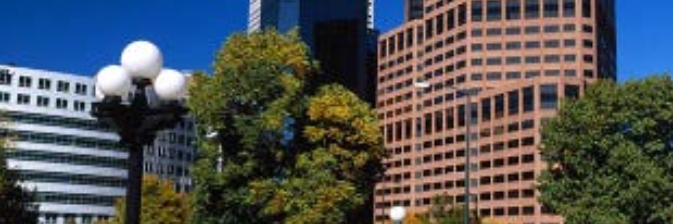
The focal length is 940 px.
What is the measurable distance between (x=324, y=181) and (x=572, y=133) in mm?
13033

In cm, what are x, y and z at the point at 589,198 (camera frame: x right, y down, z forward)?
(1263, 436, 4595)

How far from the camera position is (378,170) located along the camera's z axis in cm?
5225

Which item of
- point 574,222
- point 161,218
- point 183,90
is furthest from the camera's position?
point 161,218

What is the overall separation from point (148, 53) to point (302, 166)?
37.0 meters

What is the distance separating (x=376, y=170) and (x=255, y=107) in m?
7.44

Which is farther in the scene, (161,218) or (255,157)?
(161,218)

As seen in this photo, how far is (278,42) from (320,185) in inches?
353

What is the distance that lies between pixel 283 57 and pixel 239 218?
8760 mm

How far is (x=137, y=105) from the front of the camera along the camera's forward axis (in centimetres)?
1189

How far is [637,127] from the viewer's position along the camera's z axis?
45.4 meters

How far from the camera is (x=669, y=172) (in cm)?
4478

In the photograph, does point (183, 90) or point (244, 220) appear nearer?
point (183, 90)

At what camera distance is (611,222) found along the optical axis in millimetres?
44210

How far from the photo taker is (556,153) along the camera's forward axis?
1931 inches

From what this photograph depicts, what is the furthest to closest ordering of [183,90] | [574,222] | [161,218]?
[161,218] > [574,222] > [183,90]

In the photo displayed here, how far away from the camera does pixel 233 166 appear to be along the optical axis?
49529 mm

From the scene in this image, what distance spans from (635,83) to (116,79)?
39.9 metres

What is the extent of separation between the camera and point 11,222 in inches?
2553

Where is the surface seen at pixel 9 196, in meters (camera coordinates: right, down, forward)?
(-20.66, 5.34, 64.27)

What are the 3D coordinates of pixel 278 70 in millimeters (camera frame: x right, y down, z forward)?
(-2949, -2230, 51016)

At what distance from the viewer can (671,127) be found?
4558cm

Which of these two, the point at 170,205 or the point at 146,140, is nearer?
the point at 146,140
